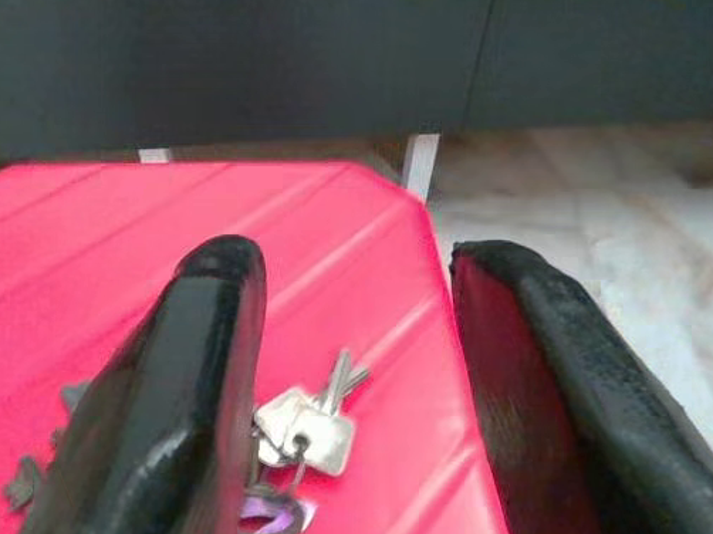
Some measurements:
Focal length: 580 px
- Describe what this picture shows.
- Two dark gripper fingers reach over a pinkish-red ridged surface where a bunch of silver keys lies with something purple attached, with a pale floor and a dark panel behind.
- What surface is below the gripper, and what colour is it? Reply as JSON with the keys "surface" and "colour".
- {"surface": "smooth ridged surface with an angled corner", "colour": "pinkish red"}
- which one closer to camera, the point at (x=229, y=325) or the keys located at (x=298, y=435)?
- the point at (x=229, y=325)
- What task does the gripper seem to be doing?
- Probably reaching to pick up keys
